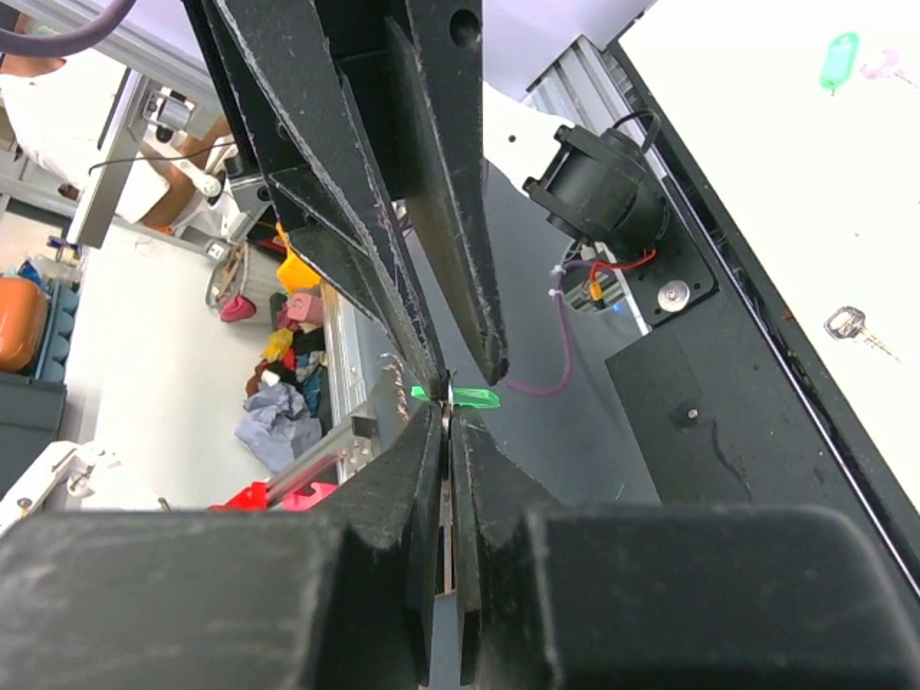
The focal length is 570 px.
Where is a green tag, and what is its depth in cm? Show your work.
Position in the image: (841, 51)
Opposite edges: (831, 89), (848, 33)
Size in the image = √((848 − 831)² + (89 − 33)²) = 59 px
Physical size ≈ 4.9 cm
Depth = focal length × physical size / size in the image = 570 × 4.9 / 59 = 47.3 cm
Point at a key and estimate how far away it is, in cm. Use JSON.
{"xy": [848, 322], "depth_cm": 40.4}
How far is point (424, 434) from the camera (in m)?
0.117
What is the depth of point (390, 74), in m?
0.142
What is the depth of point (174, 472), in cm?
214.5
